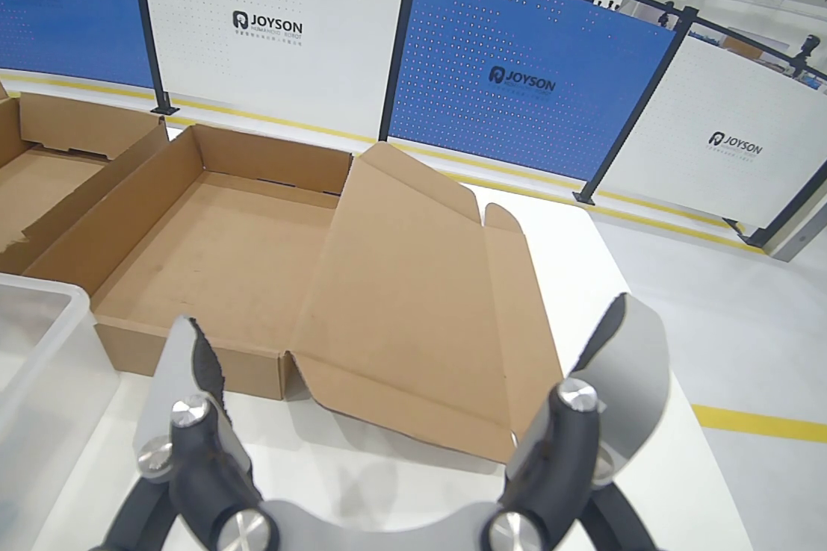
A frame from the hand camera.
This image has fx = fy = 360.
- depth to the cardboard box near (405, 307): 33.6 centimeters
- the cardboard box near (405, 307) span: 48.1 centimeters
